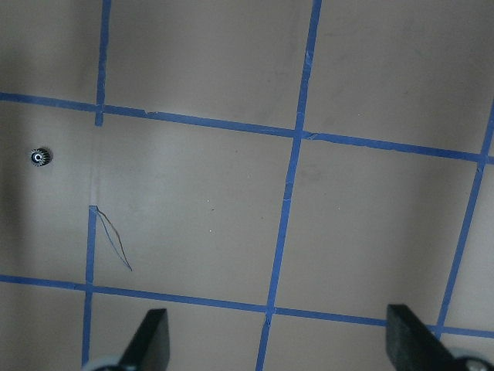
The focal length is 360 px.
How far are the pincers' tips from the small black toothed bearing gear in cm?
The fingertips are 40.3 centimeters from the small black toothed bearing gear.
